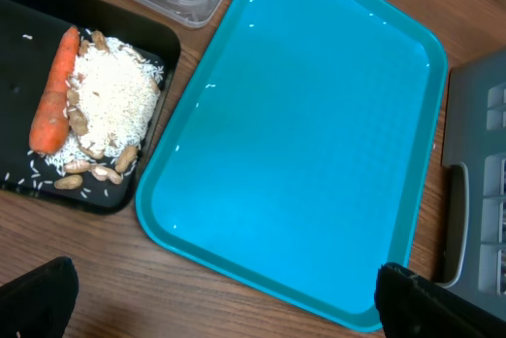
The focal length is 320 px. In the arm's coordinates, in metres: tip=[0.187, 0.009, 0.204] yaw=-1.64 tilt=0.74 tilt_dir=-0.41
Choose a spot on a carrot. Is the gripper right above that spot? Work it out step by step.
Carrot: pixel (50, 125)
Where the gripper would land: (157, 250)
Gap right in the picture ≈ -0.097 m
Gap up in the picture ≈ 0.102 m
Picture right, in the arm's axes = (cos(yaw), sin(yaw)) = (cos(-1.64), sin(-1.64)) = (-0.069, -0.998)
Picture up, in the arm's axes = (-sin(yaw), cos(yaw)) = (0.998, -0.069)
Move = gap right * picture right + gap up * picture up = -0.097 * (-0.069, -0.998) + 0.102 * (0.998, -0.069) = (0.108, 0.090) m
New position = tip + move = (0.187, 0.009) + (0.108, 0.090) = (0.295, 0.099) m
Distance to move = sqrt(0.108^2 + 0.090^2) = 0.141 m
Lined up (within 0.02 m)? 0.141 >= 0.02, so no
